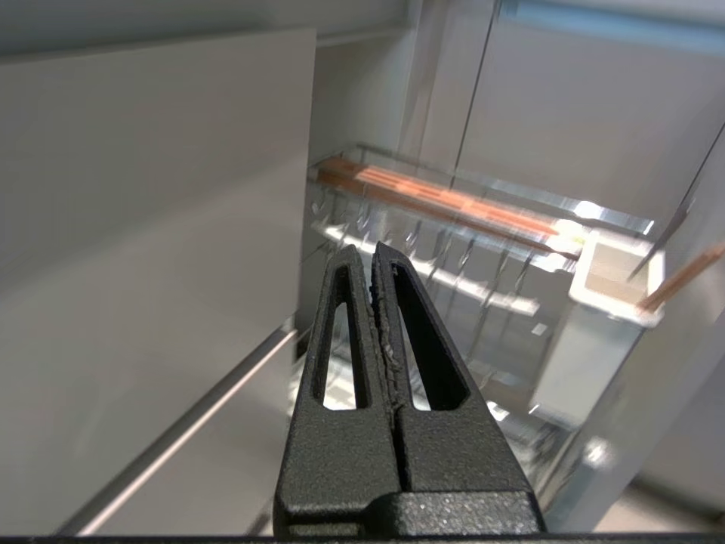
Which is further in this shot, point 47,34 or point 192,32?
point 192,32

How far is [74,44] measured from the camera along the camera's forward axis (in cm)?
23.2

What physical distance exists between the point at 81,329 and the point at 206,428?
22.6 centimetres

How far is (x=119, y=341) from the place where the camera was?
0.332 meters

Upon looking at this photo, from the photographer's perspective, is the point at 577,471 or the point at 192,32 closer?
the point at 192,32

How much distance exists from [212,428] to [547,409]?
0.359 m

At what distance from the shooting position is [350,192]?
65.5cm

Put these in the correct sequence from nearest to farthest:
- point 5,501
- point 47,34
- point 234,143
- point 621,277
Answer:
point 47,34
point 5,501
point 234,143
point 621,277

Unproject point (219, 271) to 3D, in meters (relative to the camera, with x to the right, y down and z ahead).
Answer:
(-0.124, 0.000, 0.419)

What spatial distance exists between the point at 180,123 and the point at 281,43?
12.3 centimetres

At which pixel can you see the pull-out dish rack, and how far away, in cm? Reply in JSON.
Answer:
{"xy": [449, 250], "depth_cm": 63.7}

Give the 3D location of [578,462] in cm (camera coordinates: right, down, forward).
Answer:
(24.1, 21.4, 56.2)

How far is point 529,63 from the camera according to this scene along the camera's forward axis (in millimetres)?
703

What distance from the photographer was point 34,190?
9.28 inches

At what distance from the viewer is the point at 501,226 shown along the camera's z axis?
1.932 feet

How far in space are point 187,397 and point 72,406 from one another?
13.5 cm

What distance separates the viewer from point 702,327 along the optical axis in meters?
0.413

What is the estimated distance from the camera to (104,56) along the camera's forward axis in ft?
0.803
